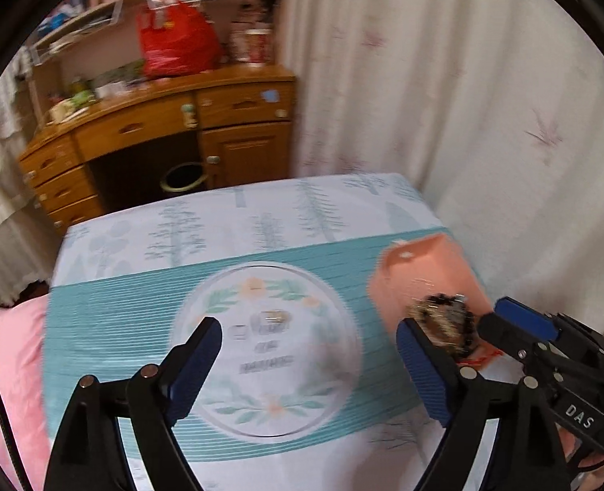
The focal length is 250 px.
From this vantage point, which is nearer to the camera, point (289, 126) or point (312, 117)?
point (312, 117)

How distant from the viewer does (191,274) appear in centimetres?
28.2

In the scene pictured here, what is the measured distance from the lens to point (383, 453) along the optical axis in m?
0.169

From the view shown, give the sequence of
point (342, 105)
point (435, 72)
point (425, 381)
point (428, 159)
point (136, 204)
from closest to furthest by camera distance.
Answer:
point (425, 381), point (435, 72), point (428, 159), point (342, 105), point (136, 204)

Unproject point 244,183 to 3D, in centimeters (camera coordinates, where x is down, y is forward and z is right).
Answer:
(-26.0, 99.1, -23.9)

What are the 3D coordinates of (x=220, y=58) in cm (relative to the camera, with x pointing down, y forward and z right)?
(-78.8, 77.4, -34.5)

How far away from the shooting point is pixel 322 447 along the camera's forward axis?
174 mm

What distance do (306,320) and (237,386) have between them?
0.103 meters

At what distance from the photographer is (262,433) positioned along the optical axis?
0.179m

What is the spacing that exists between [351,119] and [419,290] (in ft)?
1.505

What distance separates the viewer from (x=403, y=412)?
19.7 cm

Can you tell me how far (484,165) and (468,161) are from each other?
1.23 inches

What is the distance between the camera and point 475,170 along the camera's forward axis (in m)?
0.287

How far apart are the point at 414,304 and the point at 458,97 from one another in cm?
38.5

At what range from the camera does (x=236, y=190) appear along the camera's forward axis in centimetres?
38.4

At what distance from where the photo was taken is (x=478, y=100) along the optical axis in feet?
0.963

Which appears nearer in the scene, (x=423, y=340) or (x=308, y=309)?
(x=423, y=340)

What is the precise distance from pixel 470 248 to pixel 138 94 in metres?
1.013

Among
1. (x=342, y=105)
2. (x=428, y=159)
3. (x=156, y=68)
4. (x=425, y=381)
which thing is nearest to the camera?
(x=425, y=381)

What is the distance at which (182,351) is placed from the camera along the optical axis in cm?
8.3

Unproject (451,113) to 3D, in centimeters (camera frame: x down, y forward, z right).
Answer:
(-25.3, 35.5, 28.0)

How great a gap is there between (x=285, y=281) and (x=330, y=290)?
0.178ft

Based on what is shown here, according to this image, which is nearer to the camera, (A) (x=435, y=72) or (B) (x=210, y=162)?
(A) (x=435, y=72)
